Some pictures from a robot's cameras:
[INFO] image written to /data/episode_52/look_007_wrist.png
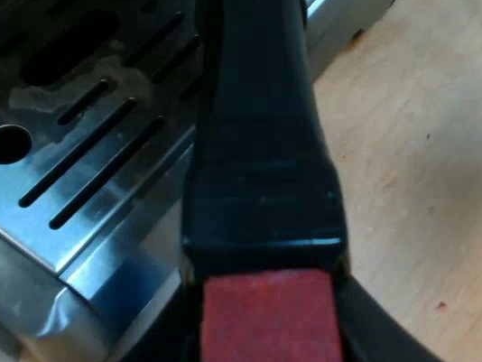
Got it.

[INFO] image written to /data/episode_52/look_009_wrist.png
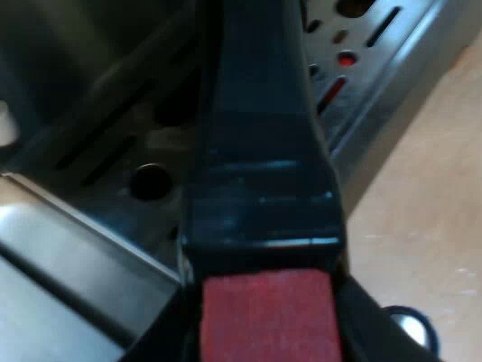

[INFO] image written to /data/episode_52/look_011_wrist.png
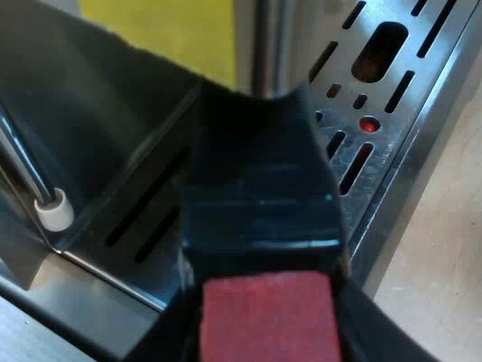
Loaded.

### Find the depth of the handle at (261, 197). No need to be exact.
About 8 centimeters

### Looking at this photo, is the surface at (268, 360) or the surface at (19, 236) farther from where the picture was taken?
The surface at (19, 236)

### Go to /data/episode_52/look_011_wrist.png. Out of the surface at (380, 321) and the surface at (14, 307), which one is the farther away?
The surface at (14, 307)

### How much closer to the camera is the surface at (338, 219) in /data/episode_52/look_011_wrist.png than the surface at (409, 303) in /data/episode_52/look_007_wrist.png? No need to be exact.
18 centimeters

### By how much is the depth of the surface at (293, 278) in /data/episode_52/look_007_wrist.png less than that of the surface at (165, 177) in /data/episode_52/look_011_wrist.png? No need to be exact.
19 centimeters

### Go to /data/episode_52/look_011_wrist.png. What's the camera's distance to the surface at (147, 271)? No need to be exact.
About 24 centimeters

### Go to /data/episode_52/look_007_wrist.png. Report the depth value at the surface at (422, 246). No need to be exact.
About 28 centimeters

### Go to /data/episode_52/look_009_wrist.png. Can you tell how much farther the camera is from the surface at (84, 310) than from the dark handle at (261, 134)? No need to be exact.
About 11 centimeters

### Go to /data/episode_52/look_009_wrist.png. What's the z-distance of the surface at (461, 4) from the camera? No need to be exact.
About 31 centimeters

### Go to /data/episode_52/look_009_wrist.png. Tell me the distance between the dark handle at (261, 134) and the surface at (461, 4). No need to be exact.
About 26 centimeters

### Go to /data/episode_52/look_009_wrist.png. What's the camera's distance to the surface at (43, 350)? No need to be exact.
About 20 centimeters

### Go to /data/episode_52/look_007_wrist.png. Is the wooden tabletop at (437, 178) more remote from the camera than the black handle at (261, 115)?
Yes

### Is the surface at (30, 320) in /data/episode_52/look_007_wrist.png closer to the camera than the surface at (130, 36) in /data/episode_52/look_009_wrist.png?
Yes

